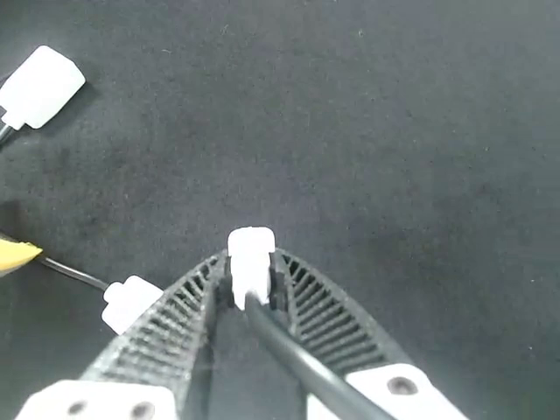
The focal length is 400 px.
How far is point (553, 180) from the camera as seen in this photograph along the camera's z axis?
0.26m

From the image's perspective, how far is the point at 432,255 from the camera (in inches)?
9.43

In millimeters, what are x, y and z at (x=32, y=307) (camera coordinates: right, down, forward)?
(-136, 58, 224)

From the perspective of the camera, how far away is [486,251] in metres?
0.24

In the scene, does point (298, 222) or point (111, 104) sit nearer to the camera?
point (298, 222)

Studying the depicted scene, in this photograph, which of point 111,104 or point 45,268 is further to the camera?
point 111,104

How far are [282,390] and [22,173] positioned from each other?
0.21 meters

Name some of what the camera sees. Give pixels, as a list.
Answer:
- small white plug (251, 255)

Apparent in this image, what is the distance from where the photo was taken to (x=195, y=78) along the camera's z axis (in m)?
0.28

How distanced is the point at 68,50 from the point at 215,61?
0.10 metres

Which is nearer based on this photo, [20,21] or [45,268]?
[45,268]

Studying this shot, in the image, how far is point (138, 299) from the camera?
0.689ft

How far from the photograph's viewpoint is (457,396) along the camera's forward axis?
0.702 feet

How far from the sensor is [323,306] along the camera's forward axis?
102mm

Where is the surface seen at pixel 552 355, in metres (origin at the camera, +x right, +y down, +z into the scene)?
(0.156, 0.085, 0.222)

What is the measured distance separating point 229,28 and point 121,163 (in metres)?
0.13

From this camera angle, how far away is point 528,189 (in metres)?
0.26

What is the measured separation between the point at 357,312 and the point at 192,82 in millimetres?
226
